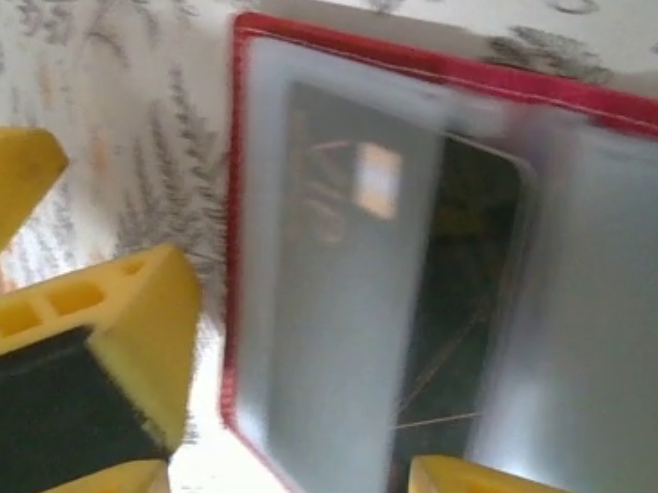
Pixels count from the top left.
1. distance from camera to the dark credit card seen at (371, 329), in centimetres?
12.9 cm
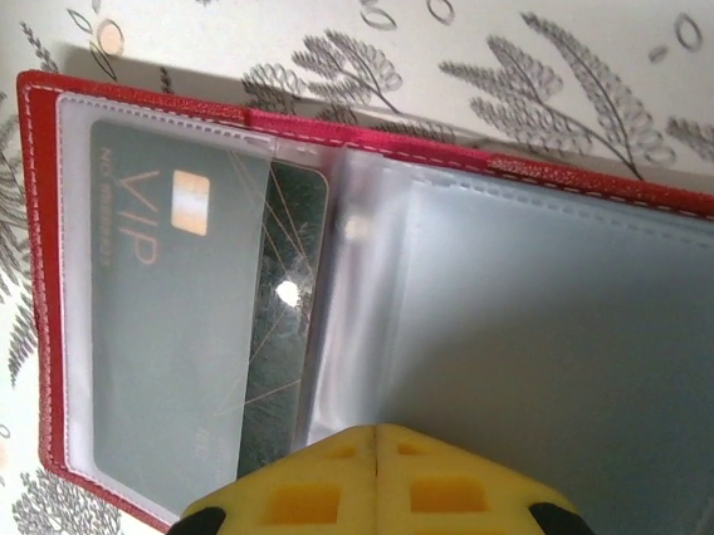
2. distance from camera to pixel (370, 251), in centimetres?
8.3 cm
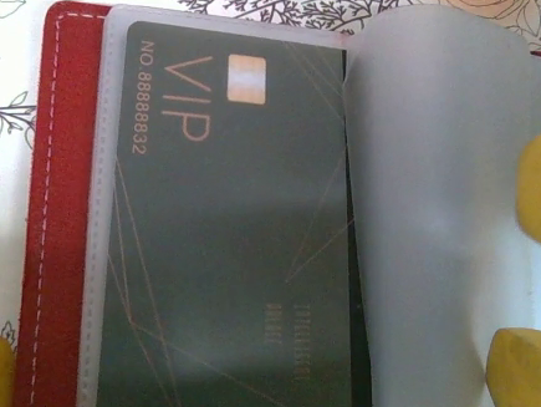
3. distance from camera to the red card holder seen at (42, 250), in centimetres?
9.4 cm
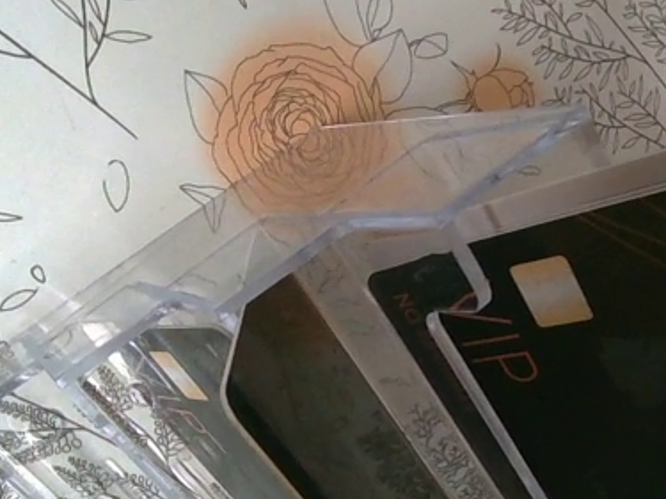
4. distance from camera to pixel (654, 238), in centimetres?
8.0 cm
